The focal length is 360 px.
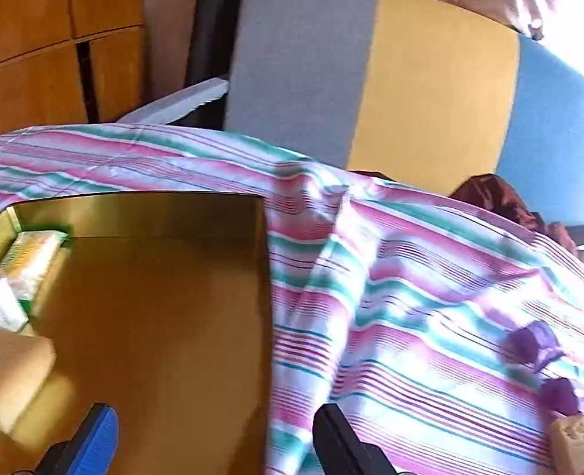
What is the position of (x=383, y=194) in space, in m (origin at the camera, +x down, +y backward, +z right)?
(-0.065, -0.509, 0.134)

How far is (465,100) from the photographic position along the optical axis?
78.7cm

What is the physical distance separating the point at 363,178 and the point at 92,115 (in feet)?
3.290

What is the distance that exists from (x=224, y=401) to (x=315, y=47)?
0.903 metres

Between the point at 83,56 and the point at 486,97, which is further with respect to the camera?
the point at 83,56

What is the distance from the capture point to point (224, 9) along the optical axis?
3.086 ft

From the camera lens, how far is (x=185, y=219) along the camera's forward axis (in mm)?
331

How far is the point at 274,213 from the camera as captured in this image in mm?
395

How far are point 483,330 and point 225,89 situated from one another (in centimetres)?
92.0

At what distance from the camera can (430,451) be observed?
8.02 inches

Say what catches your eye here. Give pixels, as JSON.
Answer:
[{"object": "stamped tan block", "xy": [581, 443]}]

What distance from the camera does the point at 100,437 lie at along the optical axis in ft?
0.264

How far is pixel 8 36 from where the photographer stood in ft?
2.124

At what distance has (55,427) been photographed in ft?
0.567

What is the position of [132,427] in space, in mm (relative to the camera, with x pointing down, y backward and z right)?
(119, -187, -98)

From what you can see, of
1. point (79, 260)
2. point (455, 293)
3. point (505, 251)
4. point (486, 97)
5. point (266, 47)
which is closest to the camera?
point (79, 260)

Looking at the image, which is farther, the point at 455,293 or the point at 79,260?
the point at 455,293

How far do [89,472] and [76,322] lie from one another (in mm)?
214
